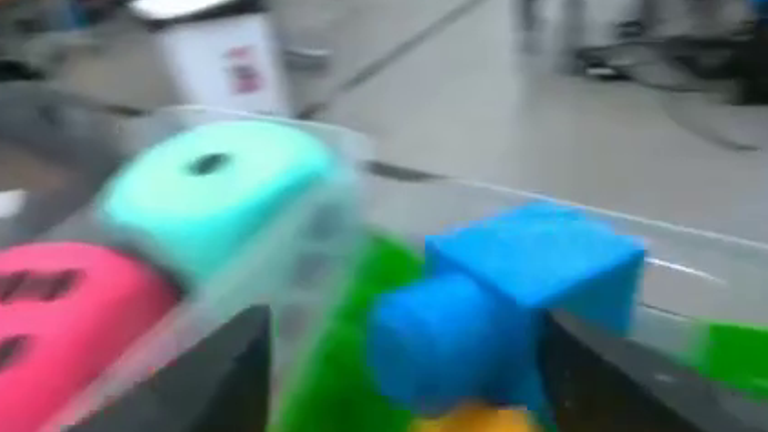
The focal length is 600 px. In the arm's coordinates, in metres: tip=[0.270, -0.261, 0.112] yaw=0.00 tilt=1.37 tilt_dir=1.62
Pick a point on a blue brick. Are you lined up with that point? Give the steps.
Blue brick: pixel (509, 305)
Where the gripper would land if lowered straight down: (413, 339)
Offset right in the picture ≈ 0.019 m
Offset up in the picture ≈ 0.007 m
Picture right, in the arm's axes = (cos(yaw), sin(yaw)) = (cos(0.00), sin(0.00)) = (1.000, 0.000)
Picture up, in the arm's axes = (-sin(yaw), cos(yaw)) = (0.000, 1.000)
Move = offset right * picture right + offset up * picture up = 0.019 * (1.000, 0.000) + 0.007 * (0.000, 1.000) = (0.019, 0.007) m
Goal = tip + move = (0.270, -0.261) + (0.019, 0.007) = (0.289, -0.254) m
Distance to move = sqrt(0.019^2 + 0.007^2) = 0.02025 m
Lined up (within 0.02 m)? 0.02025 >= 0.02, so no
